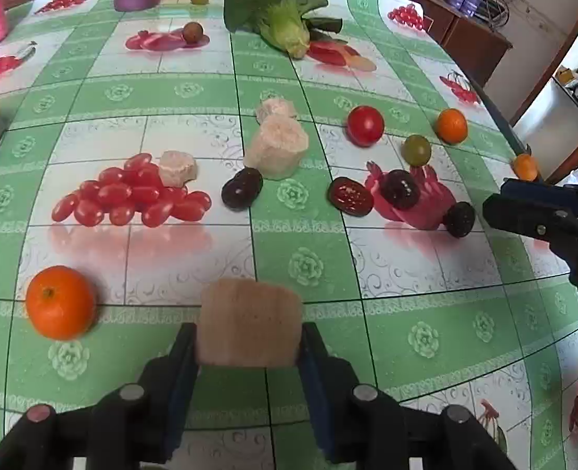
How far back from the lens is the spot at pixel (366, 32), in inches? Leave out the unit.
15.2
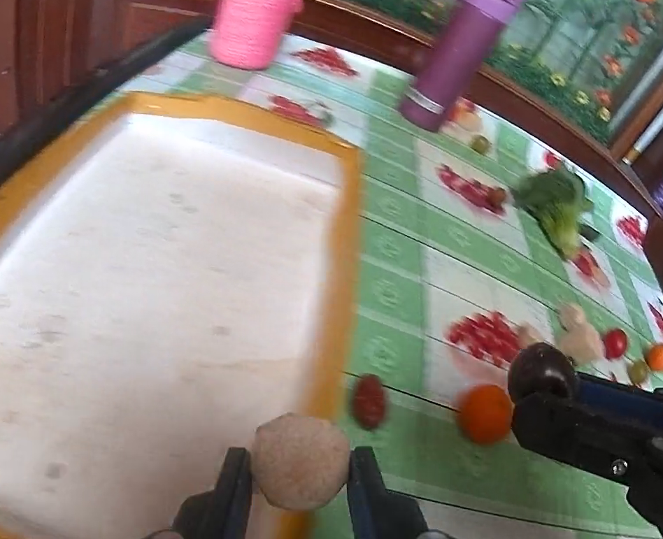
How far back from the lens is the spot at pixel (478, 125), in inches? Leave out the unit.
22.9
